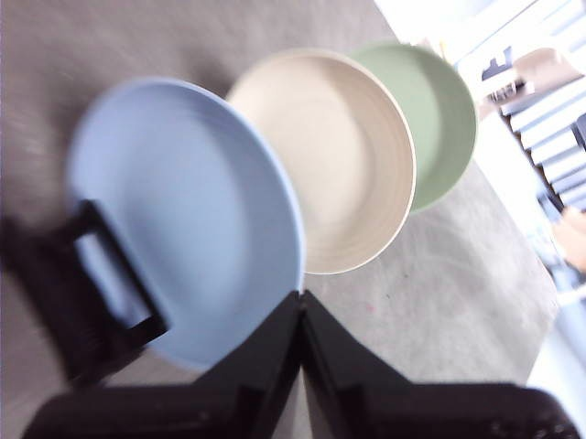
1. which one is more distant the spot at pixel column 147, row 86 or the spot at pixel column 133, row 326
The spot at pixel column 133, row 326
2. what is distance of the spot at pixel column 407, row 235 to the camera
About 23.3 inches
3. Of the blue plate near column 183, row 210 and the spot at pixel column 477, row 210, which one is farther from the camera?
The spot at pixel column 477, row 210
4. Let me know the depth of the spot at pixel column 503, row 219.
About 30.2 inches
